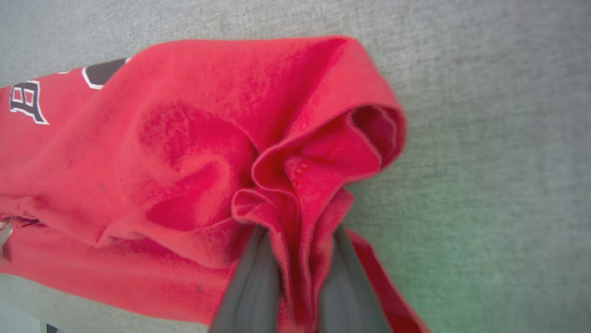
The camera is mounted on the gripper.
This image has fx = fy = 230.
Q1. Tell which is farther away: the spot at (543, 106) or the spot at (76, 21).
A1. the spot at (76, 21)

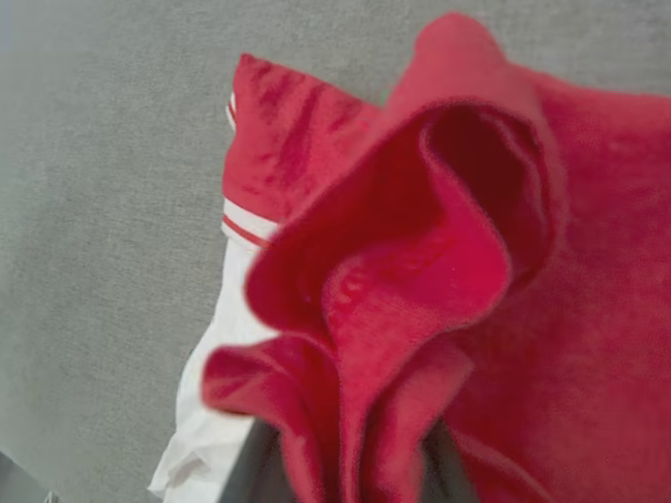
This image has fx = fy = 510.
Q2. Tell which is farther away: the spot at (233, 220) or the spot at (103, 237).
A2. the spot at (103, 237)

